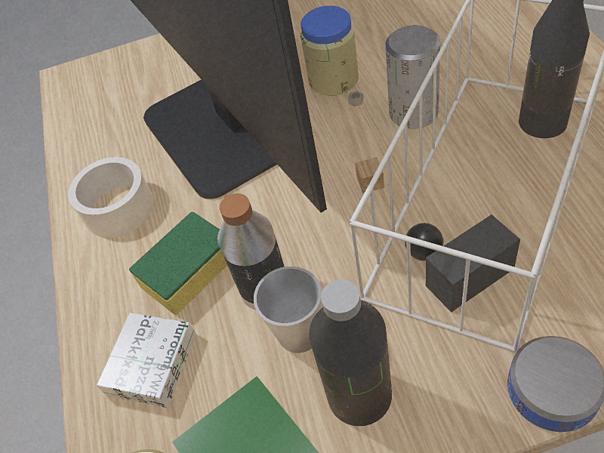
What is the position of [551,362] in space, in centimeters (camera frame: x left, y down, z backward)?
(-23.4, 12.8, -60.6)

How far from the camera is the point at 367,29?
1.004 meters

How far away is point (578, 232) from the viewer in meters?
0.728

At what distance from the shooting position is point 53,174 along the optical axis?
91.1cm

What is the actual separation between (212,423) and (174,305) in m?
0.142

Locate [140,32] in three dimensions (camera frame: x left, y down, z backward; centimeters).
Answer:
(66.6, -80.0, -265.5)

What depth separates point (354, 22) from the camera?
1019mm

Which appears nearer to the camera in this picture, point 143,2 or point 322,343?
point 322,343

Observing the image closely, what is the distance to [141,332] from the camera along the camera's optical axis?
701 millimetres

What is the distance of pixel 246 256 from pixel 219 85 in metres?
0.247

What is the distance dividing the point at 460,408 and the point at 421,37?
0.434m

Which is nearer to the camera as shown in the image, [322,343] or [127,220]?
[322,343]

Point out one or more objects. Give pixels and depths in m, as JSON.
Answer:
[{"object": "monitor", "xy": [247, 84], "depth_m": 0.671}, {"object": "box", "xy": [147, 359], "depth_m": 0.680}, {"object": "cup", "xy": [289, 304], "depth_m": 0.699}, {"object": "cube", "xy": [367, 174], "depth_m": 0.788}]

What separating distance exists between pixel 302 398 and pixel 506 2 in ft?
2.274

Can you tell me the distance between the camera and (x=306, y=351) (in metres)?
0.689

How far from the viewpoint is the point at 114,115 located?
96.8cm

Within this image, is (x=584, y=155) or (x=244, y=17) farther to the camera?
(x=584, y=155)

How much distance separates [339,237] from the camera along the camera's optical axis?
2.534 feet
